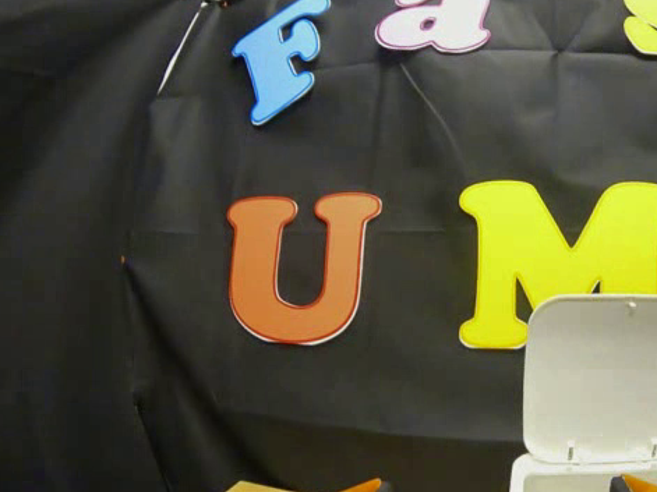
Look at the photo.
(1) Estimate depth: the point at (x=540, y=144). I need it in mm.
Solution: 743 millimetres
(2) how far away is the point at (x=540, y=144) from the point at (x=615, y=84)
I need it in mm.
Solution: 227 millimetres
(3) What distance is the point at (x=389, y=156) from the camera at? I need it in mm.
Solution: 856 millimetres
